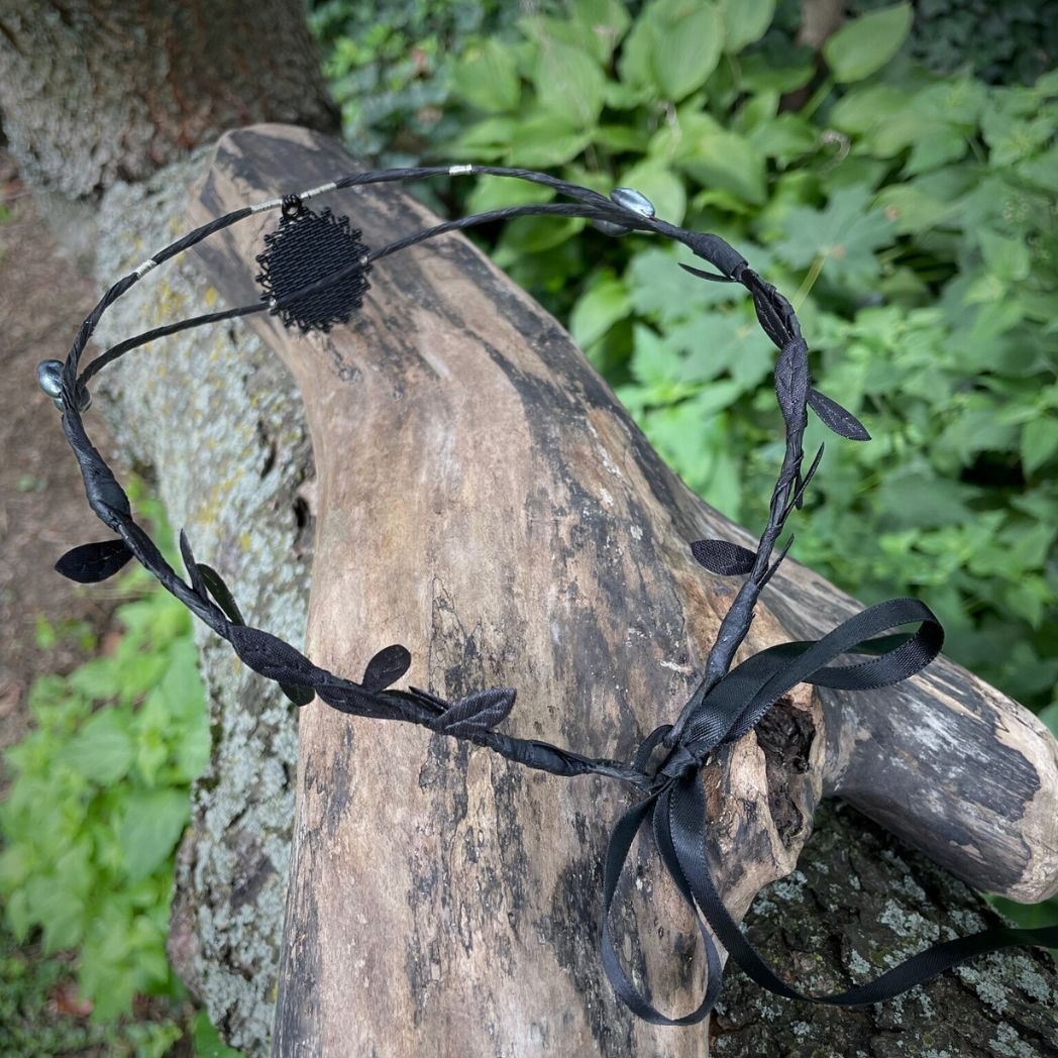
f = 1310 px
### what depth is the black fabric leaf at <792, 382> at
35.6 cm

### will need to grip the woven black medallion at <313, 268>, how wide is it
3.9 cm

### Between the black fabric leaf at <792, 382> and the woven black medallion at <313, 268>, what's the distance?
19.0 cm

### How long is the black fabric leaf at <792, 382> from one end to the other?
2.5 cm

